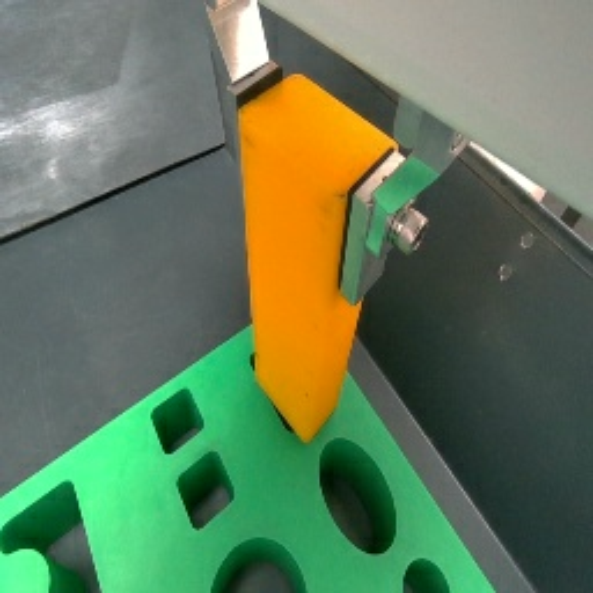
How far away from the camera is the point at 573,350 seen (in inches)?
8.08

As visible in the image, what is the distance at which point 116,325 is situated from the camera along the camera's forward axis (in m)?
0.32

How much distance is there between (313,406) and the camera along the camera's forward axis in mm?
201

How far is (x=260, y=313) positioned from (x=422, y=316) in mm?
146

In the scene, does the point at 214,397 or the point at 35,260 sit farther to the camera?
the point at 35,260

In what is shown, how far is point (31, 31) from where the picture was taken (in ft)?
1.18

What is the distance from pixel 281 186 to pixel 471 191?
0.527 feet

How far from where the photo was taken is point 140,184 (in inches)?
16.18

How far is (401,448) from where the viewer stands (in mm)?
284

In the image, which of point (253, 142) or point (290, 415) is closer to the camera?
point (253, 142)

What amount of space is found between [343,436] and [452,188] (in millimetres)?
145

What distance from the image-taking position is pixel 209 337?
0.32 meters

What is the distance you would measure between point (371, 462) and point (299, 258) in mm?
135

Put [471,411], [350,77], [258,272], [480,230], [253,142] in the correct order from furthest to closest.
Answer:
[350,77] > [471,411] > [480,230] > [258,272] > [253,142]

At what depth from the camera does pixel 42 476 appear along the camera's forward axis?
21.0cm

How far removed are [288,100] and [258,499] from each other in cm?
16.5

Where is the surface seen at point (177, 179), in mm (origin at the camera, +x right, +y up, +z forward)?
(-131, 102, 418)

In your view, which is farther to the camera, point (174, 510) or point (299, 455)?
point (299, 455)

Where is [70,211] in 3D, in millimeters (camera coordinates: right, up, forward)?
(-234, 68, 384)

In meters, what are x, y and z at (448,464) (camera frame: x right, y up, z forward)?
(0.123, -0.098, 0.279)

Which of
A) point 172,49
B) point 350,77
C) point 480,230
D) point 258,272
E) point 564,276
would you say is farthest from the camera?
point 172,49

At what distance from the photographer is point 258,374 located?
230 mm

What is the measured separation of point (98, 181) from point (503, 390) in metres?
0.41
